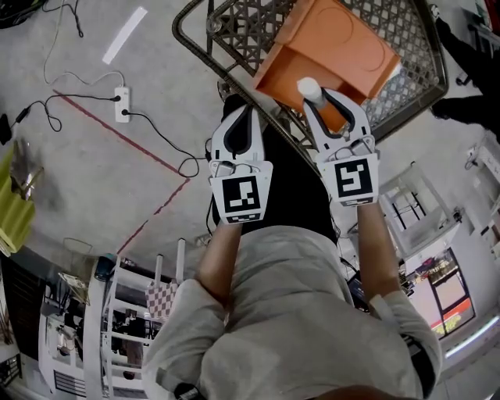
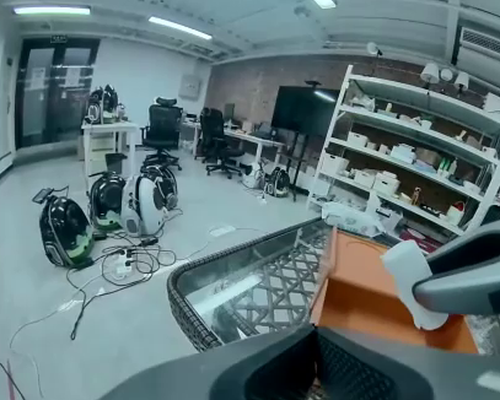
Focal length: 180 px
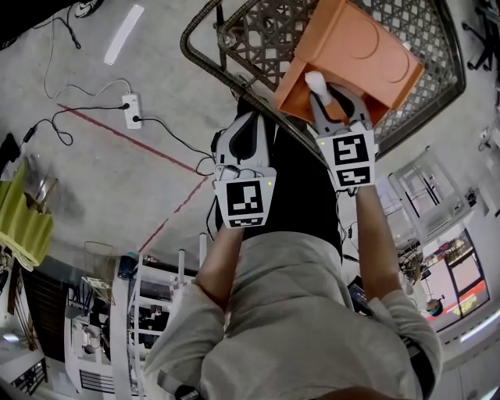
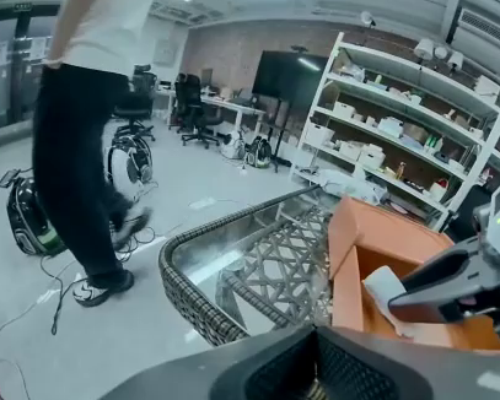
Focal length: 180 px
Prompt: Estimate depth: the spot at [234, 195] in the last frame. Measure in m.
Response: 1.83 metres

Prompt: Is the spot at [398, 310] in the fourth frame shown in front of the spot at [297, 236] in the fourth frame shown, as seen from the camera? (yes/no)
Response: yes

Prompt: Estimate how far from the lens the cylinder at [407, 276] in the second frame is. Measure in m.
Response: 0.11 metres

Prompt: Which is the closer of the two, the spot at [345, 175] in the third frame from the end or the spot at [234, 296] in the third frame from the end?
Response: the spot at [234, 296] in the third frame from the end

